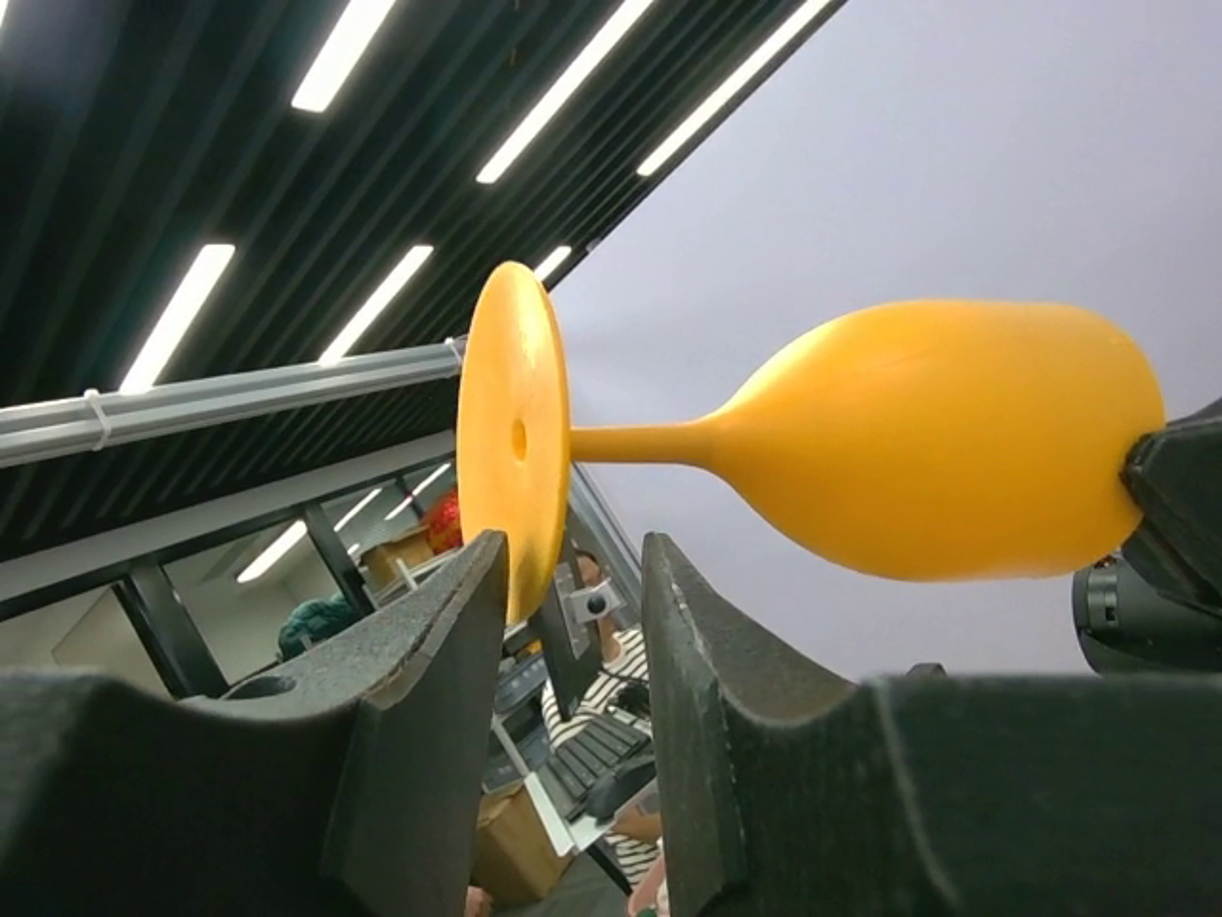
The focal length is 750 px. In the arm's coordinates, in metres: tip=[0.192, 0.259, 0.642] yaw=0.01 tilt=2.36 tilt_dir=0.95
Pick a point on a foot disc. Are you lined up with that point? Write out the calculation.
Foot disc: pixel (512, 449)
Where the gripper would land if lowered straight down: (573, 551)
Offset right in the image ≈ -0.001 m
Offset up in the image ≈ 0.009 m
Image right, in the arm's axes = (cos(yaw), sin(yaw)) = (cos(0.01), sin(0.01)) = (1.000, 0.010)
Image up, in the arm's axes = (-sin(yaw), cos(yaw)) = (-0.010, 1.000)
Move = offset right × image right + offset up × image up = -0.001 × (1.000, 0.010) + 0.009 × (-0.010, 1.000) = (-0.001, 0.009) m
Target = tip + move = (0.192, 0.259) + (-0.001, 0.009) = (0.191, 0.268) m
Distance to move = √((-0.001)² + 0.009²) = 0.009 m
Lined up (within 0.02 m)? 0.009 < 0.02, so yes
